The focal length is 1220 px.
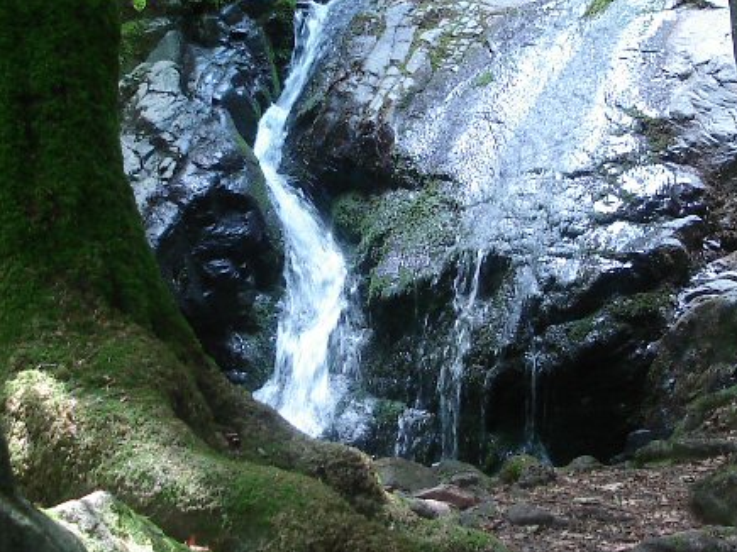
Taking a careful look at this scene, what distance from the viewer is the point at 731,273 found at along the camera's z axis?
418 inches

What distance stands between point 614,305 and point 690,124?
215cm

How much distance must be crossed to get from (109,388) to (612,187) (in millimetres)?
8585

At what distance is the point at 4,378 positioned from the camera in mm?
3808

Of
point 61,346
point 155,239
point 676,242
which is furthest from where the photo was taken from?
point 155,239

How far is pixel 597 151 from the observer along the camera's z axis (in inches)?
472

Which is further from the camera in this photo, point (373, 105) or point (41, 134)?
point (373, 105)

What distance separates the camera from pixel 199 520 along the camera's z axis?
11.3ft

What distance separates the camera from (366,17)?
49.2 ft

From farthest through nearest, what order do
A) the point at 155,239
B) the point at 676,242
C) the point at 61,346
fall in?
the point at 155,239, the point at 676,242, the point at 61,346

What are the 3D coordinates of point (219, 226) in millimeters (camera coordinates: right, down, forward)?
(-1614, -553, 13217)

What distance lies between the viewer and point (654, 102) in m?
12.1

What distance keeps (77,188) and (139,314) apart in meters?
0.47

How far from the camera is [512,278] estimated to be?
11.5m

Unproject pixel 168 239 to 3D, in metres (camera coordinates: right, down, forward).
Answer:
(-2.14, -0.40, 13.11)

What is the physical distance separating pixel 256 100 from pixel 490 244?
4.53 metres

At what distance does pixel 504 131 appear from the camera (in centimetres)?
1272

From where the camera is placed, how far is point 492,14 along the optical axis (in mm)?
14314

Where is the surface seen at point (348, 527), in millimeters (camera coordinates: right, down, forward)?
(-56, 684, 3442)

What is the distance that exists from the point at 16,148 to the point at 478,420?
25.0 ft

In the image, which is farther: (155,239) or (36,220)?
(155,239)

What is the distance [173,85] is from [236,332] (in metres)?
3.31

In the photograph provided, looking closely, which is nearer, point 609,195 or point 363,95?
point 609,195
